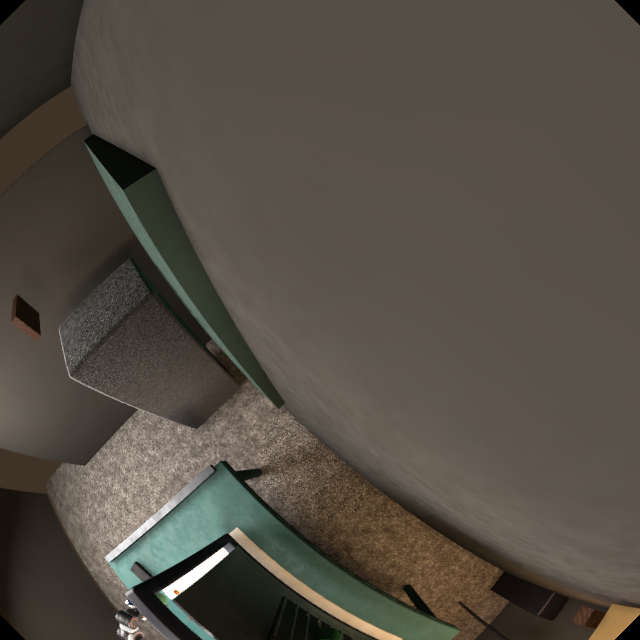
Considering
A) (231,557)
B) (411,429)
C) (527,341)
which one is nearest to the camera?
(527,341)

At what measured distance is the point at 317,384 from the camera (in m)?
0.370

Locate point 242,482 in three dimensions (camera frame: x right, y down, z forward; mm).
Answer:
(-375, 787, 1064)

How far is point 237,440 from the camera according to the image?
1.846m

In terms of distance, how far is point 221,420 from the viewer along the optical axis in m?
1.924

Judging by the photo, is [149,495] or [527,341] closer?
[527,341]

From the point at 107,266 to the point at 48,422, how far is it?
136.7 centimetres

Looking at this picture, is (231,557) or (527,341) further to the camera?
(231,557)

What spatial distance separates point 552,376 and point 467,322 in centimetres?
4.2

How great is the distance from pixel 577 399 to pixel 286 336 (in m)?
0.280

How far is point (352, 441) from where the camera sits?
0.559m

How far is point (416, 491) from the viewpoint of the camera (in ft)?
1.589

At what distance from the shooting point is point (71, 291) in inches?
38.28

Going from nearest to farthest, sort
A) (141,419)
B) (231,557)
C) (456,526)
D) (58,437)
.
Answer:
(456,526) → (231,557) → (58,437) → (141,419)

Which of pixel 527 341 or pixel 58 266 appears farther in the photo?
pixel 58 266

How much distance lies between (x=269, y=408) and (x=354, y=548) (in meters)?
1.314

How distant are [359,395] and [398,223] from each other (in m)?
0.207

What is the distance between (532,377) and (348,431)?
1.496ft

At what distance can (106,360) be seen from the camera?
0.851 m

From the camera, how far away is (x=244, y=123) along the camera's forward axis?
0.096 metres

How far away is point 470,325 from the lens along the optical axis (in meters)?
0.090

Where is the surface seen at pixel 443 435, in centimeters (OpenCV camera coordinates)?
(9.6, 9.0, 17.6)

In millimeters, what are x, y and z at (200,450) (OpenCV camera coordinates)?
(-967, 1056, 1790)
